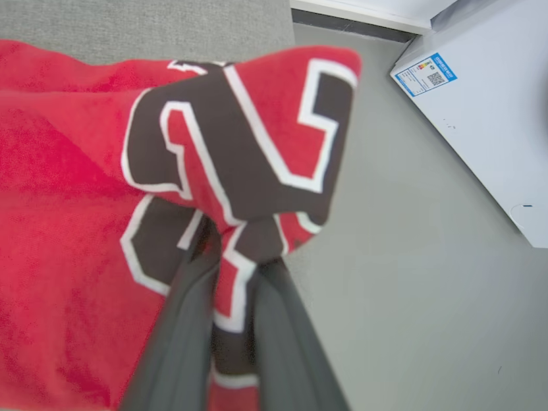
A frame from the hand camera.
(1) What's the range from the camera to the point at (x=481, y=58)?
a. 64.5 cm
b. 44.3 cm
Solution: a
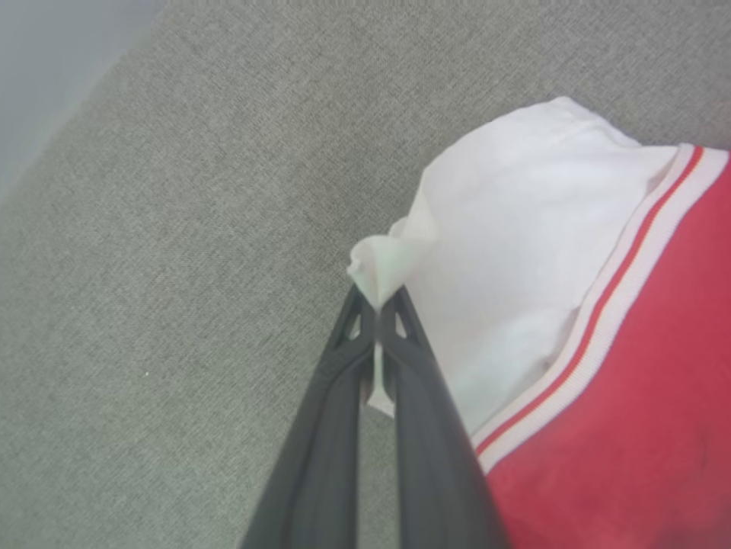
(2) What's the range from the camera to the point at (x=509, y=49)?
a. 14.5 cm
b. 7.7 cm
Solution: a
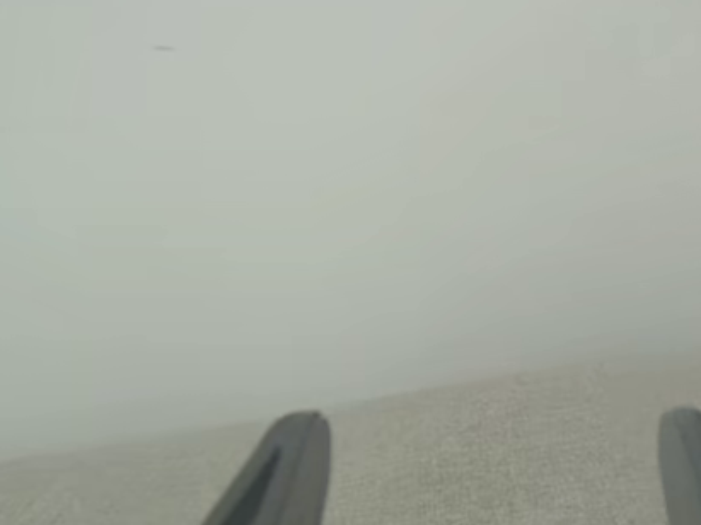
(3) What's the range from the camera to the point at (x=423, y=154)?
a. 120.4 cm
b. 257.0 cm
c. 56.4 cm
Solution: c
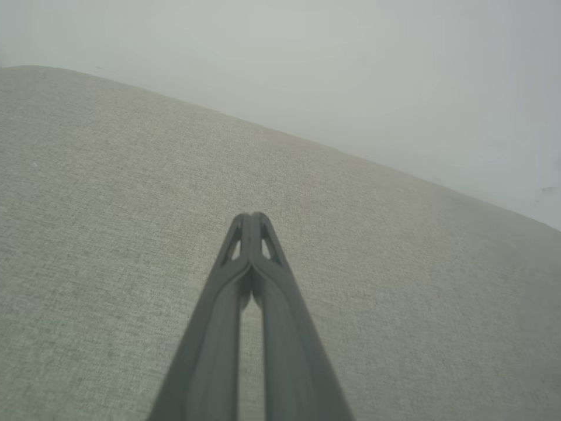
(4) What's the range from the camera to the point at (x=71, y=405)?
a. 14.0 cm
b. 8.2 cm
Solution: a
